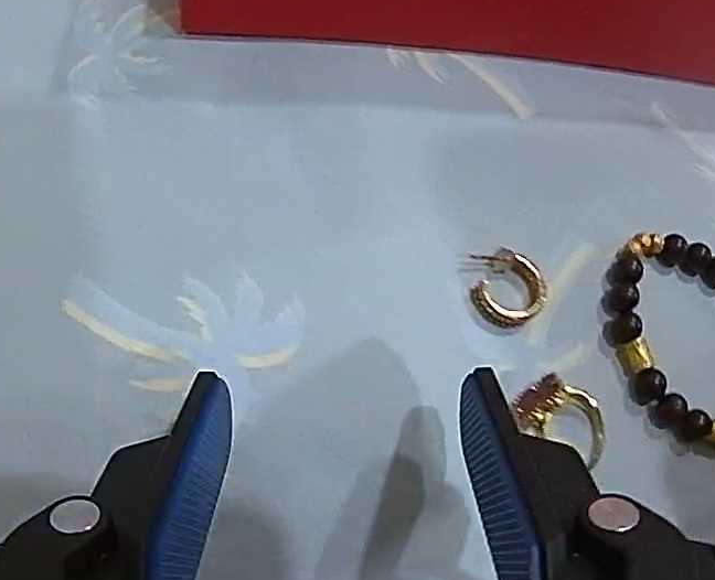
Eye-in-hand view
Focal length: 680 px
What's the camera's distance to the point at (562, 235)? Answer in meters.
Looks like 0.168 meters.
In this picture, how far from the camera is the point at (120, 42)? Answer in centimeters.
Maybe 17.0 centimeters.
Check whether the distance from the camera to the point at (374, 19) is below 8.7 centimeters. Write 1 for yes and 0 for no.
0
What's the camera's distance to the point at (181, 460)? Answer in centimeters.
It's roughly 9.4 centimeters from the lens.
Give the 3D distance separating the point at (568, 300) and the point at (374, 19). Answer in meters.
Around 0.090 meters.
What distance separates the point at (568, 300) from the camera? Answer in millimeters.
About 161 millimeters from the camera.
